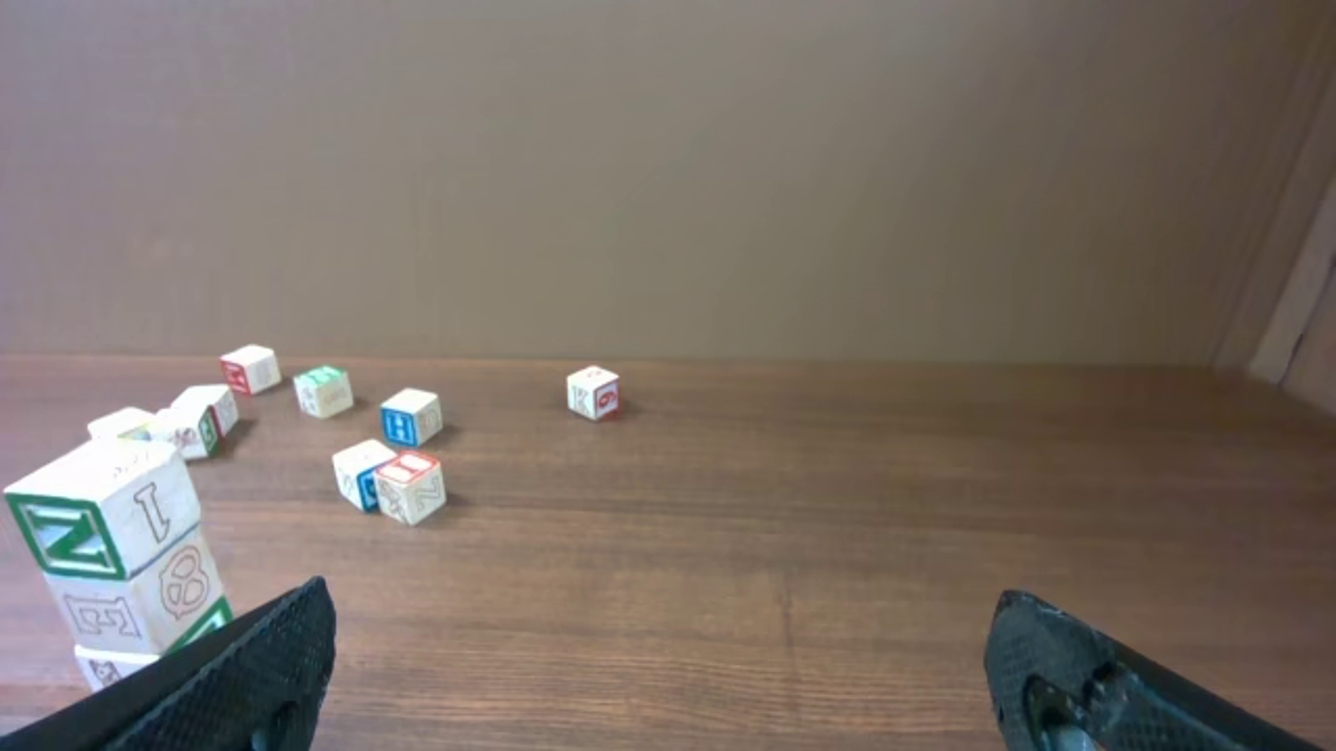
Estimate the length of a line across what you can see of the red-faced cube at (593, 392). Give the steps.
True size ≈ 4.1 cm
Edge pixels: (593, 366), (593, 418)
Apparent size = 418 - 366 = 52 px
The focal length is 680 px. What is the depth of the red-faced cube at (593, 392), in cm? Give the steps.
Distance from the camera = focal length * true size / apparent size = 680 * 4.1 / 52 = 53.6 cm
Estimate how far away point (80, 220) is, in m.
0.61
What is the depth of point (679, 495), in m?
0.44
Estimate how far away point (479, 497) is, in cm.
43.6
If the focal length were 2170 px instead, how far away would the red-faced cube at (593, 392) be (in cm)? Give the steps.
Distance from the camera = focal length * true size / apparent size = 2170 * 4.1 / 52 = 171.1 cm
